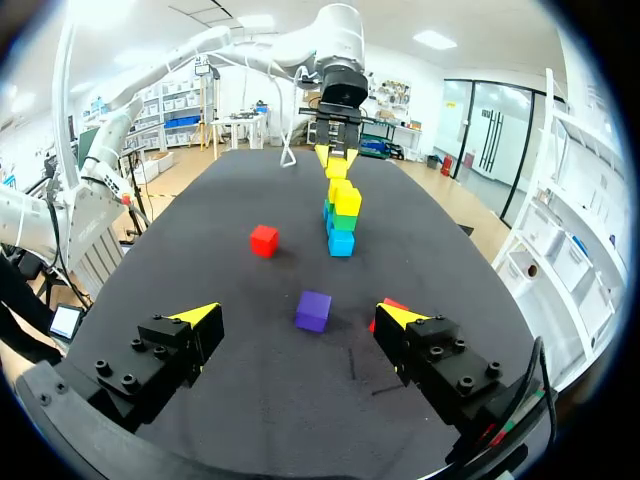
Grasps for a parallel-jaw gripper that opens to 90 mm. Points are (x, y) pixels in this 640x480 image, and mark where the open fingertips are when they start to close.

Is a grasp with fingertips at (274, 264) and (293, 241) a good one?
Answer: No

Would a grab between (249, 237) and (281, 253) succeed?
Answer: Yes

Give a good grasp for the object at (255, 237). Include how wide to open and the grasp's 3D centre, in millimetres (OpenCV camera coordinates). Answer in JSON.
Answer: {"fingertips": [[249, 241], [281, 250]], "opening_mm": 52, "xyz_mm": [-60, 17, 298]}

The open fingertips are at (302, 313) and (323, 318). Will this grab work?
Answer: No

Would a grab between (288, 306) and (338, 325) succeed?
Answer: Yes

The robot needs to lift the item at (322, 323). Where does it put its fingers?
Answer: [[288, 310], [336, 321]]

